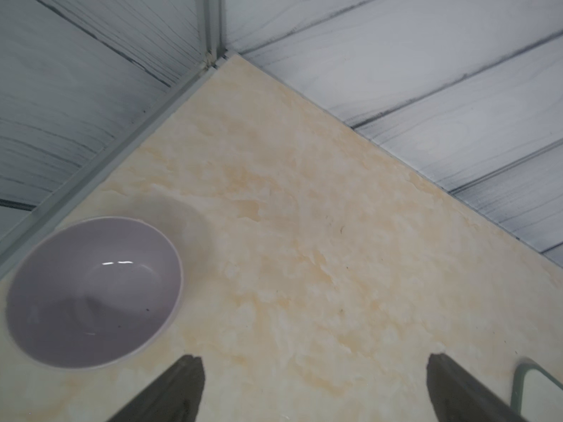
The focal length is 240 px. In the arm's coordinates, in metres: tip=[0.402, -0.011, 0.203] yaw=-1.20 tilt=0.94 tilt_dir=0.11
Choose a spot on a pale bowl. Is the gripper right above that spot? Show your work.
Pale bowl: at (94, 291)
Spot straight below the gripper: (242, 338)
Gap right in the image ≈ -0.146 m
Gap up in the image ≈ 0.039 m
Image right, in the arm's axes = (cos(yaw), sin(yaw)) = (cos(-1.20), sin(-1.20)) = (0.362, -0.932)
Image up, in the arm's axes = (-sin(yaw), cos(yaw)) = (0.932, 0.362)
Move = gap right × image right + gap up × image up = -0.146 × (0.362, -0.932) + 0.039 × (0.932, 0.362) = (-0.017, 0.150) m
Target = tip + move = (0.402, -0.011) + (-0.017, 0.150) = (0.385, 0.139) m
Length of the move = √((-0.017)² + 0.150²) = 0.151 m
Lined up (within 0.02 m)? 0.151 ≥ 0.02, so no
